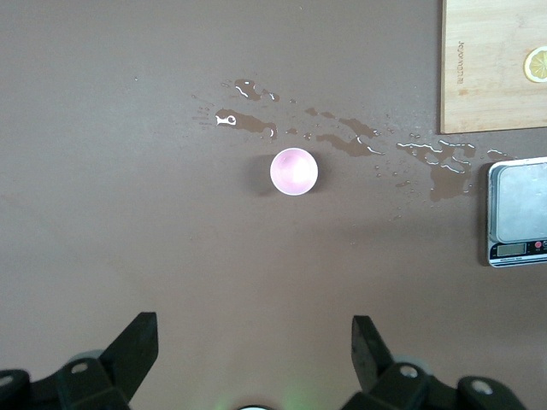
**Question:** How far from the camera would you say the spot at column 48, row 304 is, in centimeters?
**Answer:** 66.9 cm

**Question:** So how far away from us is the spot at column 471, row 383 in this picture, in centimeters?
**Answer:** 9.8 cm

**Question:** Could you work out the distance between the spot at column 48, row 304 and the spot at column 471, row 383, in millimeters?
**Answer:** 787 mm

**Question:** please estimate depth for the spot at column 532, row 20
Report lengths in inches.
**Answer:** 22.0 in

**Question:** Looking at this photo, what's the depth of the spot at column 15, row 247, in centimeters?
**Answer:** 64.6 cm

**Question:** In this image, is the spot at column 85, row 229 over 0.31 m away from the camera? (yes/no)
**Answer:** yes

